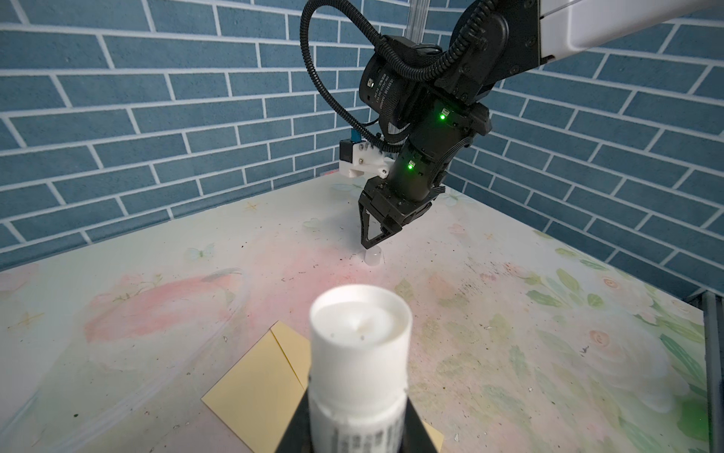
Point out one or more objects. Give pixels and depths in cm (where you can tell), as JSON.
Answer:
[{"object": "white plastic glue stick", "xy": [360, 353]}, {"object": "envelope", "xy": [258, 388], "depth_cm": 27.5}, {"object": "bench", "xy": [156, 282], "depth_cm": 36.7}]

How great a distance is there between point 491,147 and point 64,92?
78.7 centimetres

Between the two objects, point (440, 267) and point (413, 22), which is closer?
point (440, 267)

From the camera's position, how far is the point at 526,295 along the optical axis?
412 millimetres

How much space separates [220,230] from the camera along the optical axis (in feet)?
1.521

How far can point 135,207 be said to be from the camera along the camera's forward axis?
45.9 centimetres

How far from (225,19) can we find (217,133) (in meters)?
0.167

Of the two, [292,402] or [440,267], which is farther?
[440,267]

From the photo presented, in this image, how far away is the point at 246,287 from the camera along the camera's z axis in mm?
374

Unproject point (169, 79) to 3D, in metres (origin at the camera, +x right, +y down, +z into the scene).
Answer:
(-0.289, -0.250, 0.402)

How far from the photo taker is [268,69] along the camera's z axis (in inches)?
19.08

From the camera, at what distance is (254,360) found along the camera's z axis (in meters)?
0.296

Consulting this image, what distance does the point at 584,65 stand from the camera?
18.25 inches

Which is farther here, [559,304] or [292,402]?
[559,304]

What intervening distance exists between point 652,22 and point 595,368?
34.5 centimetres

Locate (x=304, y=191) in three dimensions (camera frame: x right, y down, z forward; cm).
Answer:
(-11.1, -12.0, 58.7)

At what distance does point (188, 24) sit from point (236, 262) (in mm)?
344

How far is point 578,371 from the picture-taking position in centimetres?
32.2
